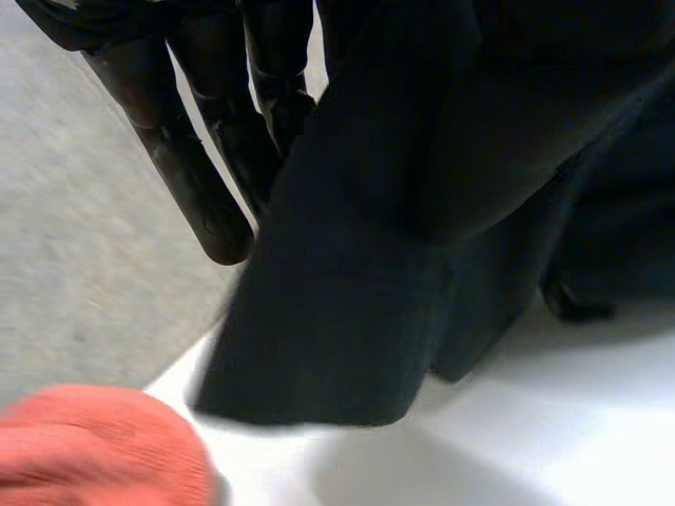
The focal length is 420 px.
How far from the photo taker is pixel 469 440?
0.20 m

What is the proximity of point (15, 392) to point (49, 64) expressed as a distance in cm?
36.9

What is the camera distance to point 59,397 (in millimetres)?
243

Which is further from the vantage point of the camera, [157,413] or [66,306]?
[66,306]

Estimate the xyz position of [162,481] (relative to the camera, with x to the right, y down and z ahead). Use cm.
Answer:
(-9.0, 11.5, 21.0)

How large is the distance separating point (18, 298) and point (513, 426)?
1.658 ft

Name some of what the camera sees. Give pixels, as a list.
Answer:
- shirt (347, 275)

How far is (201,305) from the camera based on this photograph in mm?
559

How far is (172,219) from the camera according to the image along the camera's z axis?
540 mm

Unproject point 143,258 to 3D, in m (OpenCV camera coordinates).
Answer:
(-0.246, 0.003, 0.521)

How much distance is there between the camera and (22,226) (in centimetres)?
45.3

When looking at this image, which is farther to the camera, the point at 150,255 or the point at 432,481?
the point at 150,255

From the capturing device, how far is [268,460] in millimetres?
268

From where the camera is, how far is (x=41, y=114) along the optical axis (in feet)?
1.52

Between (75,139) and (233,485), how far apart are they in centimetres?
43.1

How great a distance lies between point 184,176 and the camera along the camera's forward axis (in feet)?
0.42

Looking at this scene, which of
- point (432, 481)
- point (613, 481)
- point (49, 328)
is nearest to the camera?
point (613, 481)

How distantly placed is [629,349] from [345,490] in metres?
0.16
